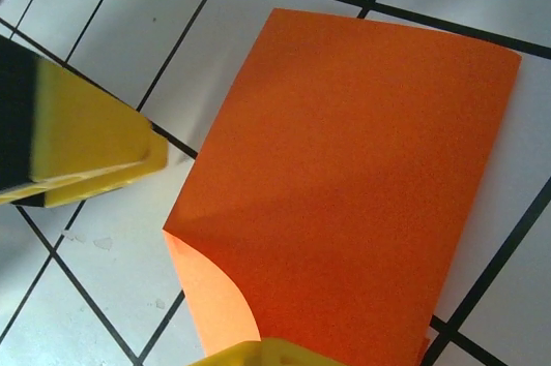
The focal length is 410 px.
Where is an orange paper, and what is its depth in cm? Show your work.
Position in the image: (315, 223)
Edges: (202, 148), (459, 236)
Apparent size = √((459 - 202)² + (236 - 148)²) = 272 px
Real size ≈ 10.9 cm
Distance from the camera = focal length · real size / apparent size = 410 · 10.9 / 272 = 16.4 cm
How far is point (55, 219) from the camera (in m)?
0.260
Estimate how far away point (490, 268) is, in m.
0.135
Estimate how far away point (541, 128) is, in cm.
13.7
